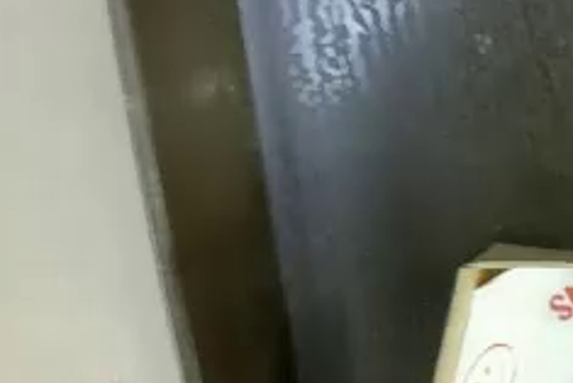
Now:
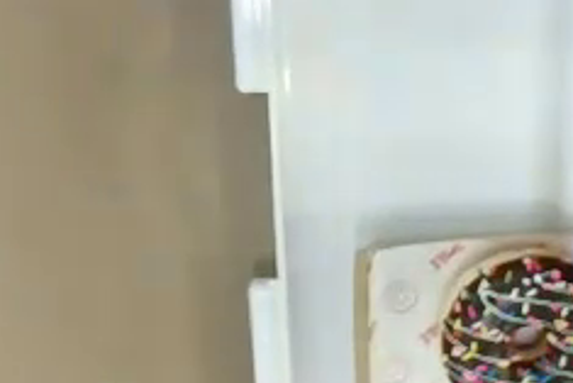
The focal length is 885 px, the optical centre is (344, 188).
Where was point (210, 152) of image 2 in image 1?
out of view
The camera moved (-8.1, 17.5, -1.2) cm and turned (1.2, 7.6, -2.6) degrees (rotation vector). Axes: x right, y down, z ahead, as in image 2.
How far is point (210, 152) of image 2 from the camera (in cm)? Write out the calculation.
Same point in image 1: out of view, so can't triangulate
Depth by eye ≈ 45.5 cm
